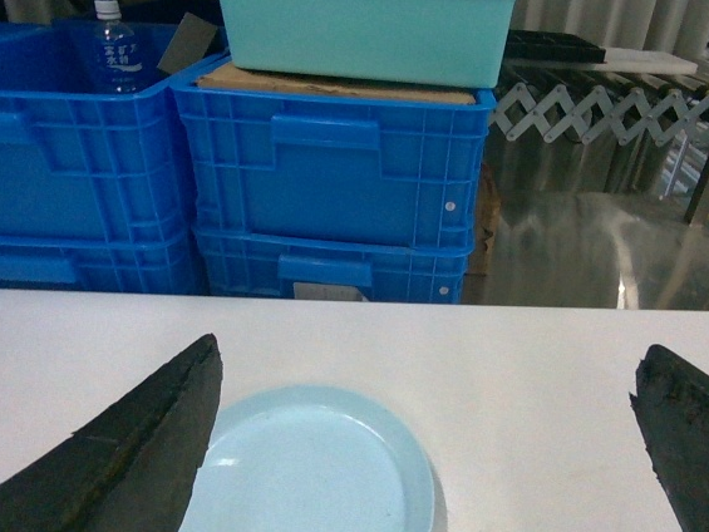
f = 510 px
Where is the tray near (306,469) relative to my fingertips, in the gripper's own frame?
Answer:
2.6 inches left, 10.1 inches down and 6.1 inches forward
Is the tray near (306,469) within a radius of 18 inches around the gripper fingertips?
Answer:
Yes
